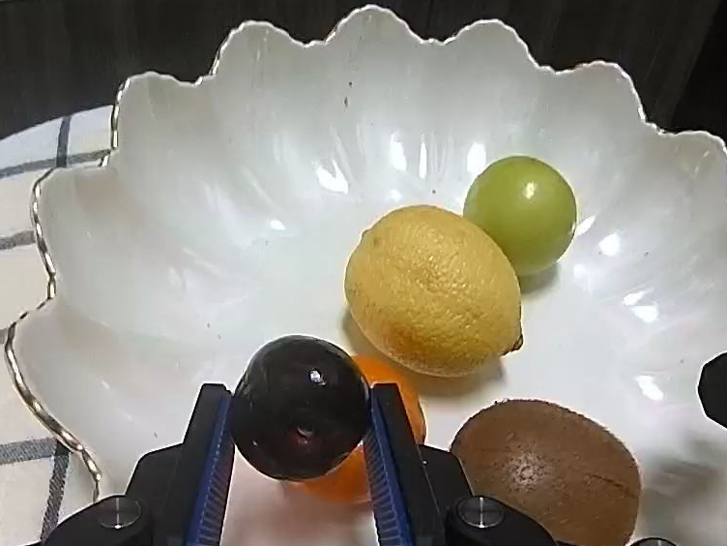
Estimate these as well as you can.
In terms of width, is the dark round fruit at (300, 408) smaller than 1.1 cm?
no
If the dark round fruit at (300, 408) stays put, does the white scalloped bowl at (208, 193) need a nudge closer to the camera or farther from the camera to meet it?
closer
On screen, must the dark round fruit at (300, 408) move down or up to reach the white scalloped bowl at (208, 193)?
up
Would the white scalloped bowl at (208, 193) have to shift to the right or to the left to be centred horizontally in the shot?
right
